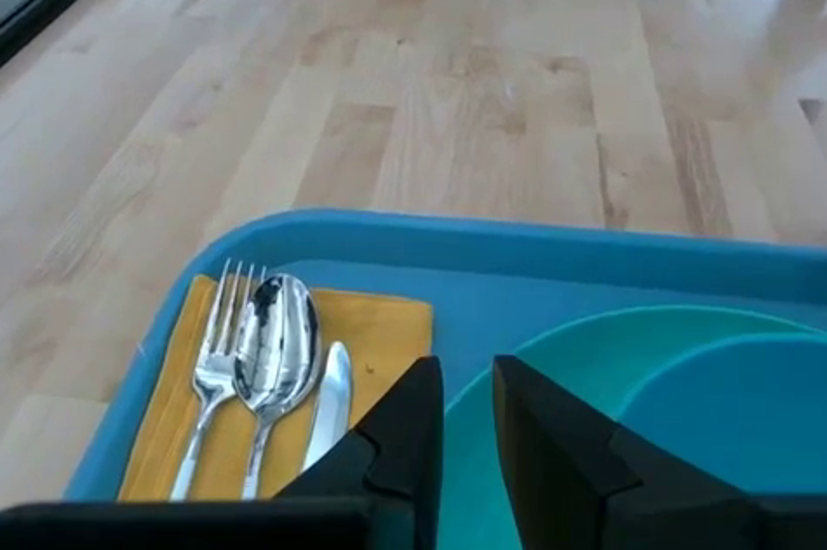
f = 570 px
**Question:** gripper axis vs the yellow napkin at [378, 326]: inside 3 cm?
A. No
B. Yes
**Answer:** A. No

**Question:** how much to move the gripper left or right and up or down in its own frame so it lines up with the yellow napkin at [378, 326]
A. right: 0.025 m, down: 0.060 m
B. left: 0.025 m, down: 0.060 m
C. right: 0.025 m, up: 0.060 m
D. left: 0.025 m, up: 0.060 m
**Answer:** B. left: 0.025 m, down: 0.060 m

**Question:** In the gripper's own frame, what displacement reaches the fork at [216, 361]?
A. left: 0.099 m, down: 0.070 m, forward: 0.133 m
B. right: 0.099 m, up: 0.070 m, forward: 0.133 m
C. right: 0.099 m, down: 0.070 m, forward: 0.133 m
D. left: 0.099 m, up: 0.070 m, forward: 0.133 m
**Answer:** A. left: 0.099 m, down: 0.070 m, forward: 0.133 m

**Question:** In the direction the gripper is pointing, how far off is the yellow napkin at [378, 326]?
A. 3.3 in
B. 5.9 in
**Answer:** B. 5.9 in

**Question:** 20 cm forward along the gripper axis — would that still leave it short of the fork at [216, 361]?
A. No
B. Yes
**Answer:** A. No

